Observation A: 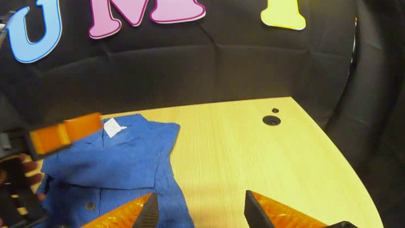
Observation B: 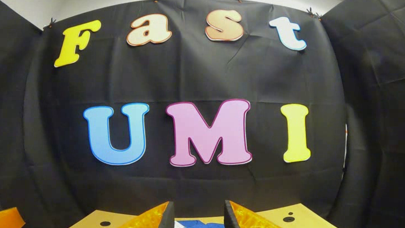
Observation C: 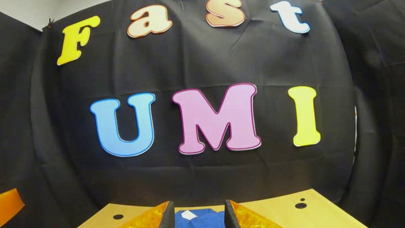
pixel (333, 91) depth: 71.8cm
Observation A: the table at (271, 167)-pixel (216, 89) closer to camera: The table at (271, 167)
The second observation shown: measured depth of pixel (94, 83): 73.6cm
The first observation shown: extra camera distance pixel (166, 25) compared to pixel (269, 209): 32.8cm
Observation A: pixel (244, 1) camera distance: 39.2cm
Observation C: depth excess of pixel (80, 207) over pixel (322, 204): 16.1cm
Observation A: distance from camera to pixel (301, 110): 53.0cm
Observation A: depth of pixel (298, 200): 24.8cm
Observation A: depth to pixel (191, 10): 40.5cm
